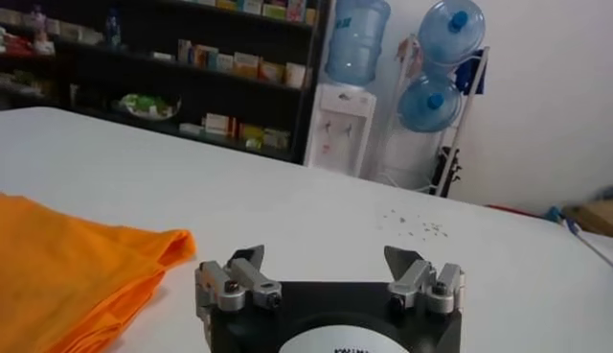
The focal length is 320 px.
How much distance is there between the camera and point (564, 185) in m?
1.839

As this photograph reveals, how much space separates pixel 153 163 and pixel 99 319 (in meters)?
0.381

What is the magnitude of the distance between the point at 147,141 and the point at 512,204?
2040 millimetres

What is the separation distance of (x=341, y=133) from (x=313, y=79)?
1.325 feet

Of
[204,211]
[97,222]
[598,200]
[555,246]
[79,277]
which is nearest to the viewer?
[79,277]

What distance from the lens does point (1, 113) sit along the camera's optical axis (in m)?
0.672

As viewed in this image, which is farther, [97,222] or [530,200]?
[530,200]

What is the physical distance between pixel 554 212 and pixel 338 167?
1227mm

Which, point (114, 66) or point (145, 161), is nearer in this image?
point (145, 161)

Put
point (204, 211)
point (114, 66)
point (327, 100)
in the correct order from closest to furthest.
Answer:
1. point (204, 211)
2. point (327, 100)
3. point (114, 66)

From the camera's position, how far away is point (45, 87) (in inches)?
81.99

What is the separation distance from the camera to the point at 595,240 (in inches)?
23.23

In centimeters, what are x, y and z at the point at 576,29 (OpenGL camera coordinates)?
(132.5, 74.9, -157.0)

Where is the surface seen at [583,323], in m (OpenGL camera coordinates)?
(0.321, -0.168, -0.370)

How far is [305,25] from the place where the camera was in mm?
1565

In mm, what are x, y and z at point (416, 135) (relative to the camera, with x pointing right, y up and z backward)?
(629, 262, -1877)

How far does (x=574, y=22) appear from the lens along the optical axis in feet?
5.122

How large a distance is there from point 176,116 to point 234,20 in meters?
0.701

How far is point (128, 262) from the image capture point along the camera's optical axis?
0.295 metres

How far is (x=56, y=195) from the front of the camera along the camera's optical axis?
1.397 feet

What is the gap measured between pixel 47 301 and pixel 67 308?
0.068 ft

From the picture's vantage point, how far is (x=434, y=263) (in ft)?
1.411

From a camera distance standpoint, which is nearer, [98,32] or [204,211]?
[204,211]
